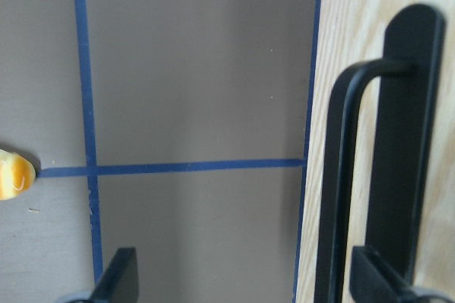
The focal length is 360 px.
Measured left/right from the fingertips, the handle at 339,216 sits 4 centimeters to the right.
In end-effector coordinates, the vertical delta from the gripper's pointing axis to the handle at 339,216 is 2 centimeters up.
